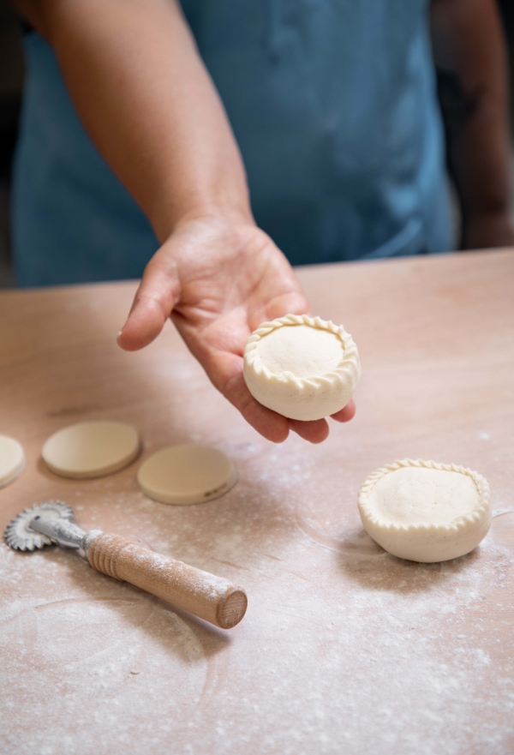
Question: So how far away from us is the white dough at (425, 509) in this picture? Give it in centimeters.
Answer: 61

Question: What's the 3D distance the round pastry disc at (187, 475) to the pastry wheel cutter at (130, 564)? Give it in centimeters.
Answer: 11

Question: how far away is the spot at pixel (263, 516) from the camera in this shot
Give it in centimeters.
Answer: 66

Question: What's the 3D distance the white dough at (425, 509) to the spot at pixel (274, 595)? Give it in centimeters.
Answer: 10

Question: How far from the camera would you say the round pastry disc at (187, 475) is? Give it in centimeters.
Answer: 69

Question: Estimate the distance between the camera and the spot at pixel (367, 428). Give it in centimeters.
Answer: 74

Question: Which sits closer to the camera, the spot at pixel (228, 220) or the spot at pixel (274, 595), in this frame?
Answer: spot at pixel (274, 595)

